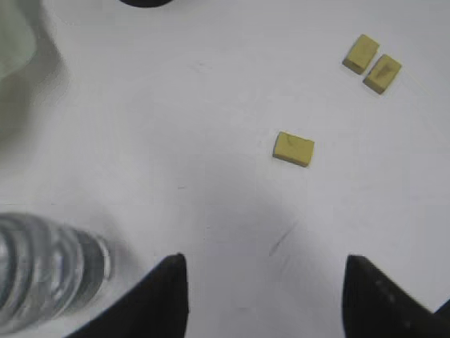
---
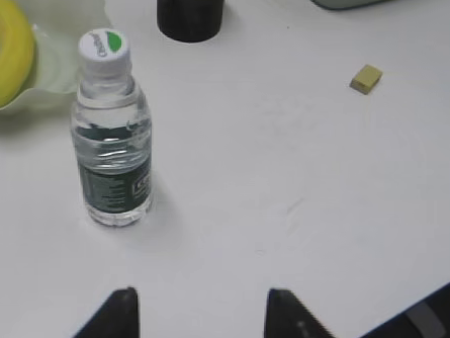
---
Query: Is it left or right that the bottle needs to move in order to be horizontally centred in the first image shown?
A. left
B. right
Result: B
